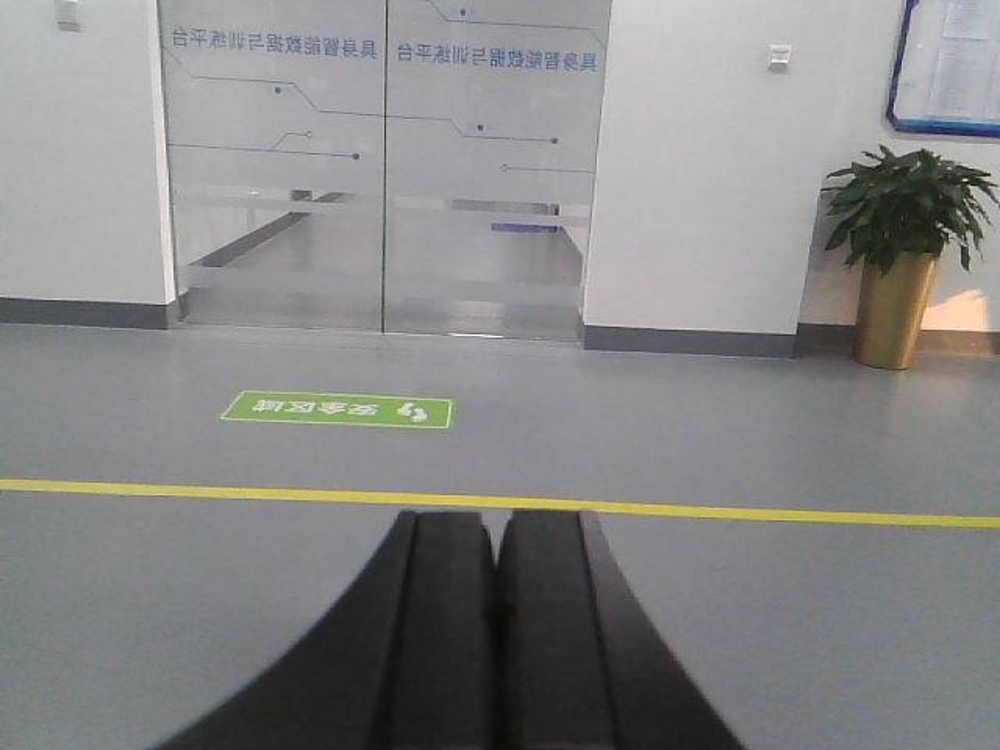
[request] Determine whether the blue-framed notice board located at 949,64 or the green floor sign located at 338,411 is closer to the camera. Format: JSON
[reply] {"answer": "green floor sign"}
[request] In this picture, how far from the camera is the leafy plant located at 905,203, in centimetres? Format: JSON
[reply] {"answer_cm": 310.7}
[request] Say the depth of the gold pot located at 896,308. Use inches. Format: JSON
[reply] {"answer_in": 131.0}
